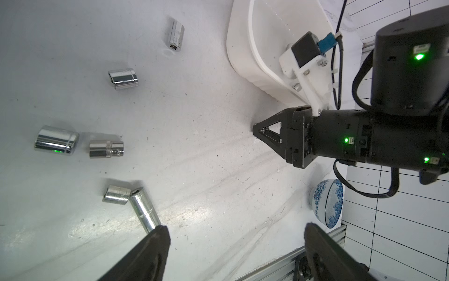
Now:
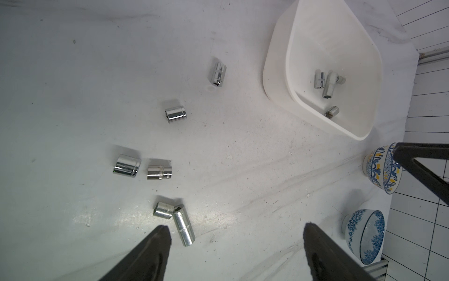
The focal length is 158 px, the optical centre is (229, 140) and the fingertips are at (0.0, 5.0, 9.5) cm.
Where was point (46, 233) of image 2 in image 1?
out of view
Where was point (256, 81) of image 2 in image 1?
[219, 50]
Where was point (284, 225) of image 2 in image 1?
[257, 201]
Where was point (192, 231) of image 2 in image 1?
[156, 216]
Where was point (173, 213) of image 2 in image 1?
[130, 197]
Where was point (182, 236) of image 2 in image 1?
[144, 222]
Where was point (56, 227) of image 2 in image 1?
out of view
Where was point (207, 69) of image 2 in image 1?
[161, 29]
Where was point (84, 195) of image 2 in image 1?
out of view
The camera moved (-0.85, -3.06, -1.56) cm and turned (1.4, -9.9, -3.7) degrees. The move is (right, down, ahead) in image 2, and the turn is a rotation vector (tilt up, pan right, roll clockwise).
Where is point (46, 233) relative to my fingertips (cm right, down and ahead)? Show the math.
Same point in image 1: out of view, so can't triangulate
Estimated depth ≈ 15.0 cm
Right of the camera ≈ -17.5 cm
Down from the camera ≈ 8.3 cm
From the fingertips = (right, down, depth) - fingertips = (-17.5, 8.3, 15.0) - (0.0, 5.0, 9.5) = (-17.5, 3.3, 5.5) cm
Is that point where the fingertips would close? no
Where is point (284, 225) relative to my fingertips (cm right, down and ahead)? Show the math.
Same point in image 1: (257, 201)
Lens distortion: small, but non-square pixels can throw off triangulation
Estimated depth ≈ 31.0 cm
Right of the camera ≈ 10.8 cm
Down from the camera ≈ 15.7 cm
From the fingertips = (right, down, depth) - fingertips = (10.8, 15.7, 31.0) - (0.0, 5.0, 9.5) = (10.8, 10.7, 21.5) cm
Is that point where the fingertips would close? no
